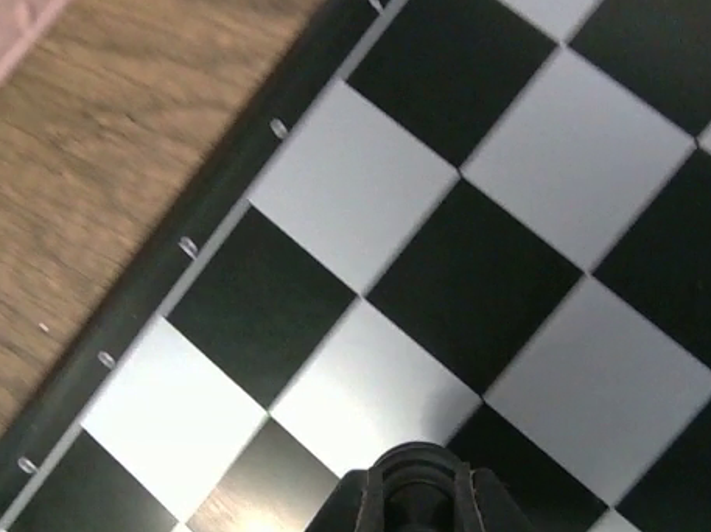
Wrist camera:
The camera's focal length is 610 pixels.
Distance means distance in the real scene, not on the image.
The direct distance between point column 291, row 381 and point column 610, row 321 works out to 6 centimeters.
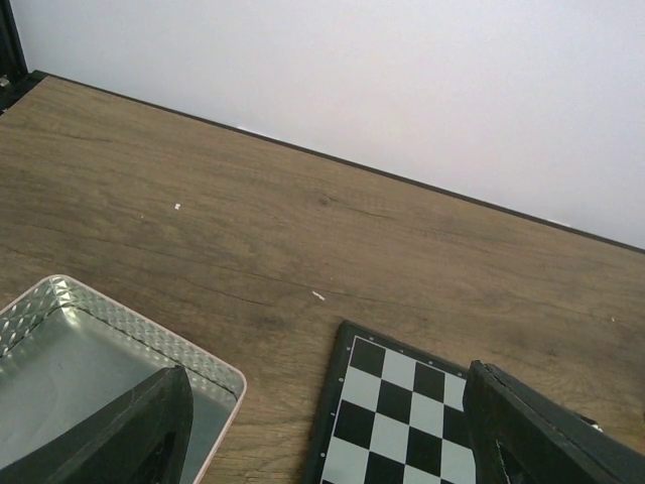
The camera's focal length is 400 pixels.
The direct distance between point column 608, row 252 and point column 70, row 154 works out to 79 centimeters.
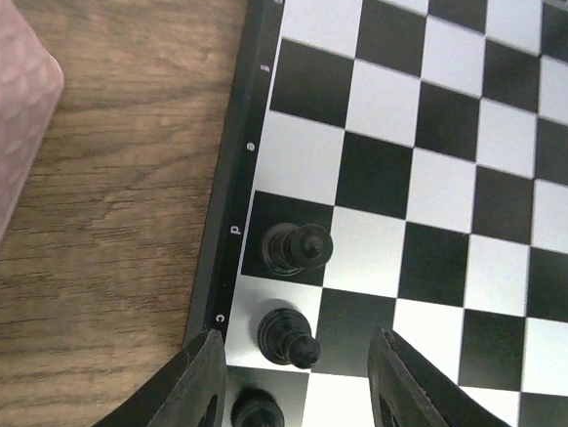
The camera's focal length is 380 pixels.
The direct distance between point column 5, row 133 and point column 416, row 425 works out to 14 centimeters.
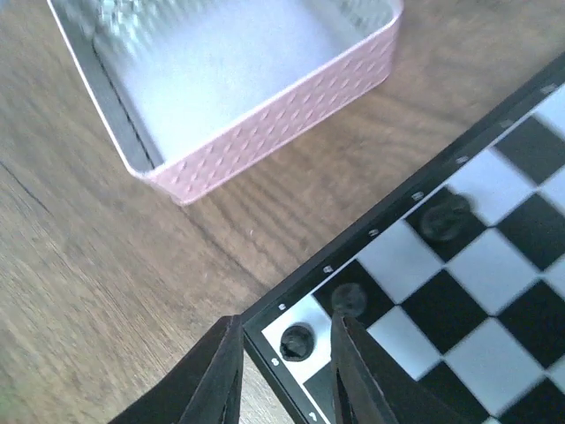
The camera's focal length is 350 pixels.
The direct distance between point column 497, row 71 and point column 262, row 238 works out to 18 centimeters.
